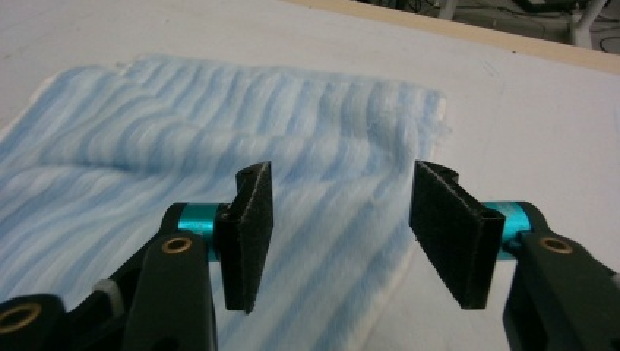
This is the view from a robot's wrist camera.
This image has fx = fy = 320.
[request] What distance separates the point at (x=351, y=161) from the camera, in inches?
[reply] It's roughly 7.6 in from the lens.
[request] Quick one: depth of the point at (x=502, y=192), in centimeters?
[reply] The point at (x=502, y=192) sits about 17.6 cm away.
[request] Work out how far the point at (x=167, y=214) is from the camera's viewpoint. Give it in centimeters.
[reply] Close to 8.0 cm.
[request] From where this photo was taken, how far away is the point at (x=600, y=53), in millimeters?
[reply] 264 mm or so.
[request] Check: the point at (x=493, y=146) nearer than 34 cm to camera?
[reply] yes
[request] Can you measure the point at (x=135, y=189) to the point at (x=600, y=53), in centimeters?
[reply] approx 37.0 cm
